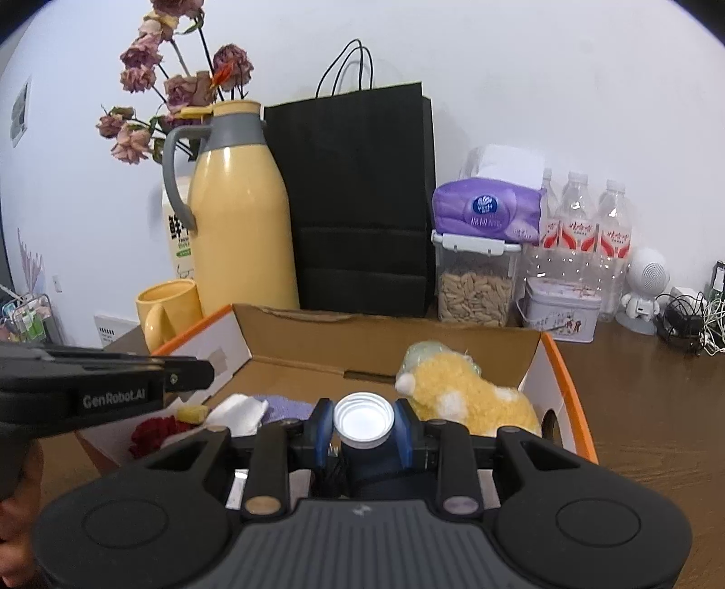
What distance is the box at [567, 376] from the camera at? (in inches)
Approximately 8.0 inches.
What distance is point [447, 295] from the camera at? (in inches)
Approximately 17.1 inches.
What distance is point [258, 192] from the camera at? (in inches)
Approximately 14.0 inches.
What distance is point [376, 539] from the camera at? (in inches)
Approximately 1.9 inches.
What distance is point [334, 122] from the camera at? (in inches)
Approximately 15.9 inches.
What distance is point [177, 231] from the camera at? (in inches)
Approximately 18.4 inches.
